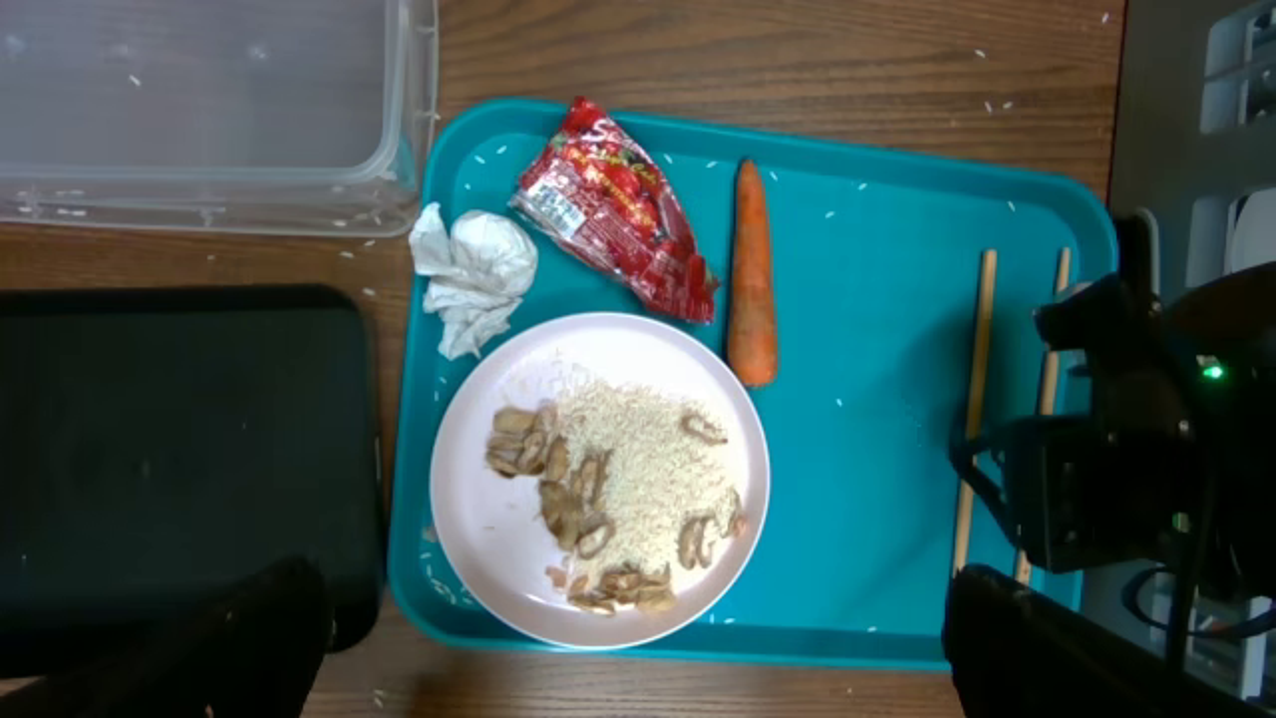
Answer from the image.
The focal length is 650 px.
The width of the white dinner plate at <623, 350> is nineteen centimetres.
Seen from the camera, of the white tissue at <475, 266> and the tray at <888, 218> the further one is the tray.
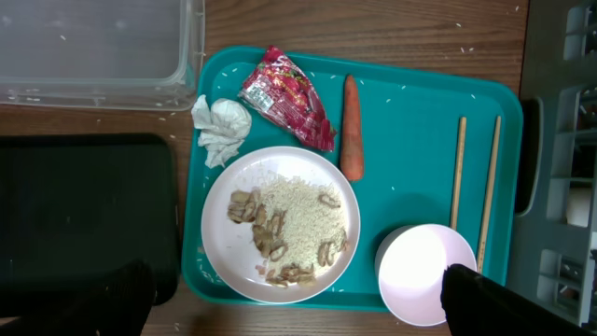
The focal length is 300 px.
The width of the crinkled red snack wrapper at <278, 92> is six centimetres.
